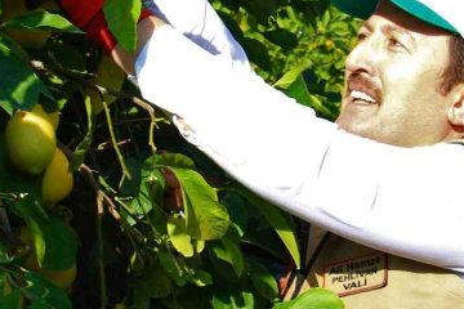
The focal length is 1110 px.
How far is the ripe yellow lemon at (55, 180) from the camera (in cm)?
143.6
